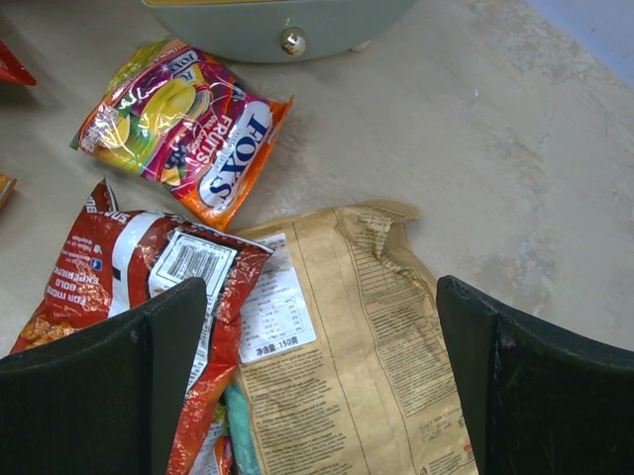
The fruit candy packet located at (174, 121) sits 31.7 cm from the camera.
To fit around the fruit candy packet located at (174, 121), the fingers should spread 14.4 cm.
Along the camera's viewing axis, the small yellow packet located at (7, 182) is 30.2 cm out.
